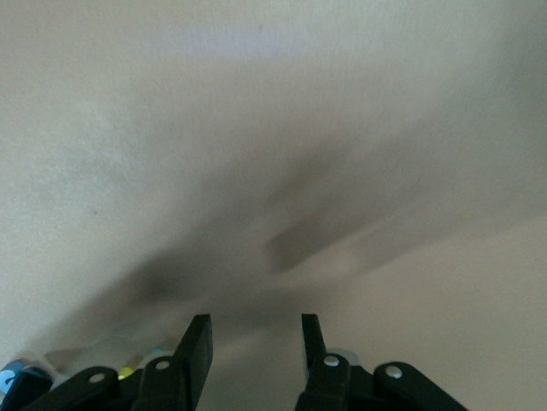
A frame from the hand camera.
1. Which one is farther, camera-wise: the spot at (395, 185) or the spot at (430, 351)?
spot at (430, 351)
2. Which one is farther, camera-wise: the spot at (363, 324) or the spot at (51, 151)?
spot at (363, 324)
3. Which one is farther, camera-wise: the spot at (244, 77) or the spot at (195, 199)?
spot at (195, 199)
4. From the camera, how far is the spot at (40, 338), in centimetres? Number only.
23.1
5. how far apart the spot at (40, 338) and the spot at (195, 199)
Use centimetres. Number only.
15.3
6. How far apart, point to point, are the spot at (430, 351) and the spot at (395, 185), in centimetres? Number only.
11.6
